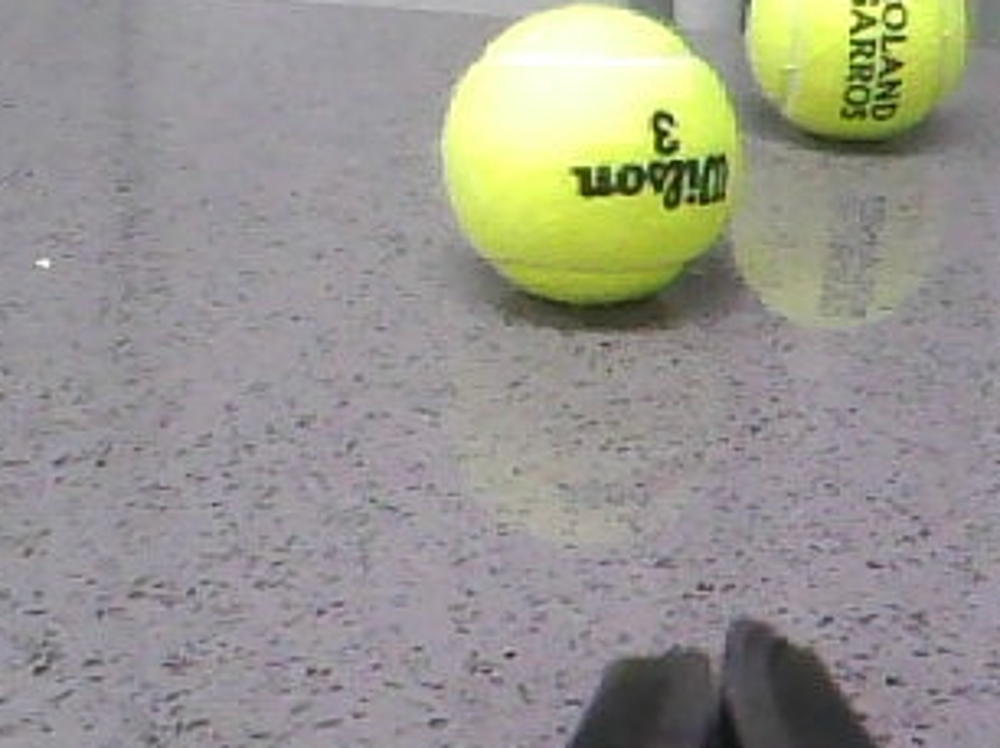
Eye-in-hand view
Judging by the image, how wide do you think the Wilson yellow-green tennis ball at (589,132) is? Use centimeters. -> Approximately 6.6 centimeters.
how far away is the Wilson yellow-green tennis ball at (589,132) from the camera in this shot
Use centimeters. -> Maybe 34.2 centimeters.
